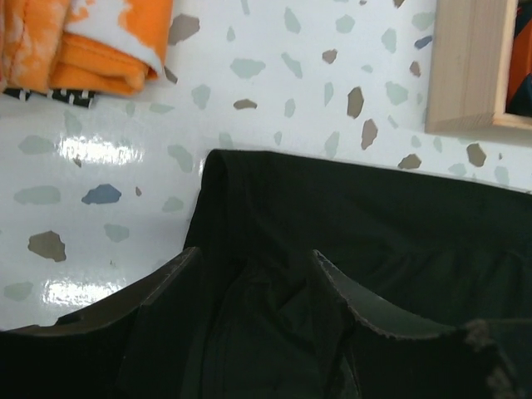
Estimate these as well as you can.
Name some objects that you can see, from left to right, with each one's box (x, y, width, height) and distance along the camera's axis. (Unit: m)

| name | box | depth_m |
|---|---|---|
| orange and white cloth | [0, 0, 173, 95] | 0.147 |
| black cloth | [3, 88, 93, 20] | 0.164 |
| black cloth | [180, 150, 352, 249] | 0.246 |
| wooden box | [426, 0, 106, 132] | 0.199 |

